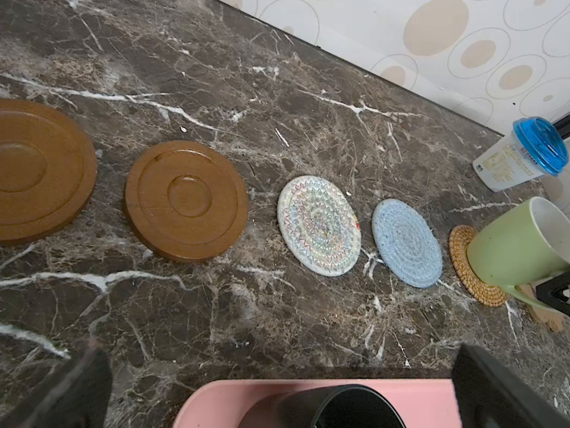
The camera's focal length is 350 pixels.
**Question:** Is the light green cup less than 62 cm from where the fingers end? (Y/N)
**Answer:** Y.

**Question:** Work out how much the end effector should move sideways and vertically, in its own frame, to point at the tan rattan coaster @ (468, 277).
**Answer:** It's 24.3 cm right and 23.5 cm down.

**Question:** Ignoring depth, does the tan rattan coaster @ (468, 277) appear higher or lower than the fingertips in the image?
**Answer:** The tan rattan coaster @ (468, 277) is higher in the image.

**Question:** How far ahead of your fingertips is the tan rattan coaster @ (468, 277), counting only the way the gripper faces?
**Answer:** Still 28.3 cm.

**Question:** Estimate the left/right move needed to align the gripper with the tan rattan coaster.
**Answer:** That's 24.3 cm right.

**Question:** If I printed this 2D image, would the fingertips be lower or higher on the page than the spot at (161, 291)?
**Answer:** The fingertips are lower in the 2D image.

